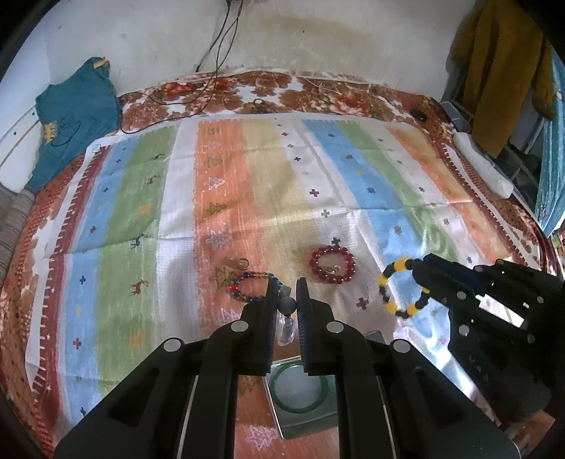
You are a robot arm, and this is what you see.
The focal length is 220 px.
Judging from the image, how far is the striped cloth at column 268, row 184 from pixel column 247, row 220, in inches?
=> 3.9 inches
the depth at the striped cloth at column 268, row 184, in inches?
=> 16.7 inches
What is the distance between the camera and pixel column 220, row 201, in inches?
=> 15.2 inches
